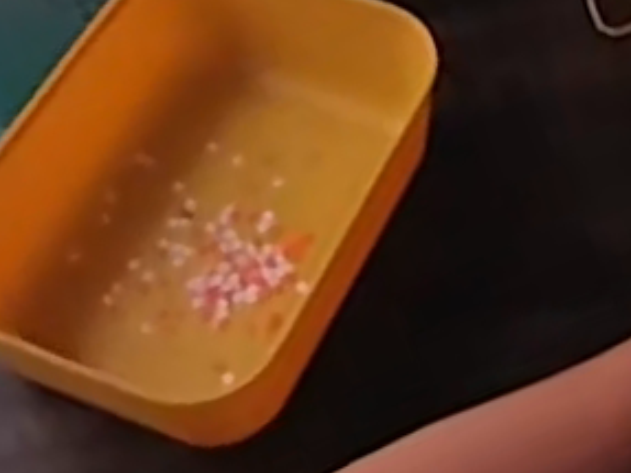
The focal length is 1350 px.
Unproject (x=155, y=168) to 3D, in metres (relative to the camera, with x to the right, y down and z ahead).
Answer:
(-0.067, -0.029, 0.581)

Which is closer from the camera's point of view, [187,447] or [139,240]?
[187,447]

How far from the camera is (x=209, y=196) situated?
566 millimetres

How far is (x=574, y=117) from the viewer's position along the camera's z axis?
0.570 meters

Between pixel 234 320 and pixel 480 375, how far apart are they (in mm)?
98

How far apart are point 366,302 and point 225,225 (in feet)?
0.216

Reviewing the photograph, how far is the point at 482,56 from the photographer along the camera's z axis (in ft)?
1.968

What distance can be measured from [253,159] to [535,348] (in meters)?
0.145

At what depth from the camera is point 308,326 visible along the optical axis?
51.0cm

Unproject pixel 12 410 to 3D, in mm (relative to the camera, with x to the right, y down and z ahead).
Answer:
(-113, 65, 517)

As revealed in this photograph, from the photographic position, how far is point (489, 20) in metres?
0.611

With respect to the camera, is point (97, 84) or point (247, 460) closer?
point (247, 460)

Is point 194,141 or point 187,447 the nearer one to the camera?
point 187,447

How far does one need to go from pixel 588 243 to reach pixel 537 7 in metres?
0.128

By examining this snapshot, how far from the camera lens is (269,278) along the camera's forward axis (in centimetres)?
53.9

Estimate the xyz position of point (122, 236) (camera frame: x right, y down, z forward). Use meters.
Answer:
(-0.079, 0.000, 0.562)

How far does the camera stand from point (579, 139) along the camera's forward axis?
563 mm

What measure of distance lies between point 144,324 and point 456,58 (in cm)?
18.5

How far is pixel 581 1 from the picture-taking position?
1.986ft

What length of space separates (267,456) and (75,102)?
0.541 ft

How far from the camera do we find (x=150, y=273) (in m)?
0.548
